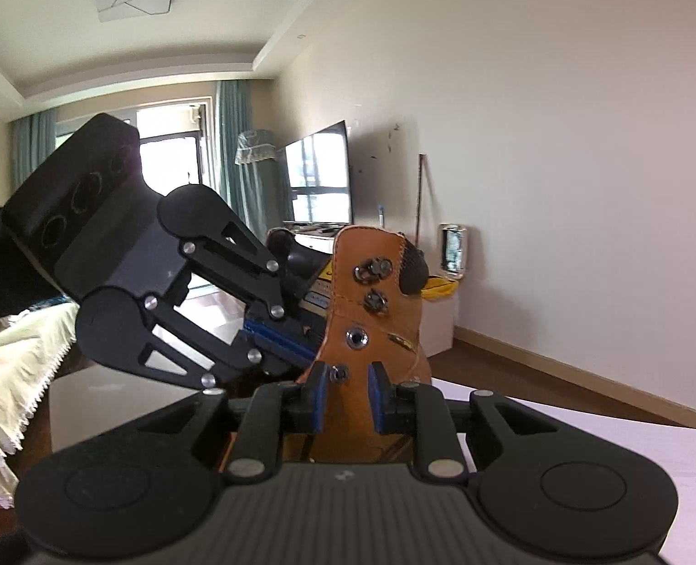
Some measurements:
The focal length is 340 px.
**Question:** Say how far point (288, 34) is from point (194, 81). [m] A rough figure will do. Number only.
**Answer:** 1.4

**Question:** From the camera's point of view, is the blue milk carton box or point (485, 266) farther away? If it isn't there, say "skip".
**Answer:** skip

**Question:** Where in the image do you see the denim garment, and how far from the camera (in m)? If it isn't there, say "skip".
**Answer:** skip

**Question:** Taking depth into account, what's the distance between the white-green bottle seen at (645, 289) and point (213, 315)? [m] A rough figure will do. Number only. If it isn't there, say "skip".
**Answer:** skip

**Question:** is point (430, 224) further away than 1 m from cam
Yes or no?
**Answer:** yes

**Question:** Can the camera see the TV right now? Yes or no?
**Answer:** yes

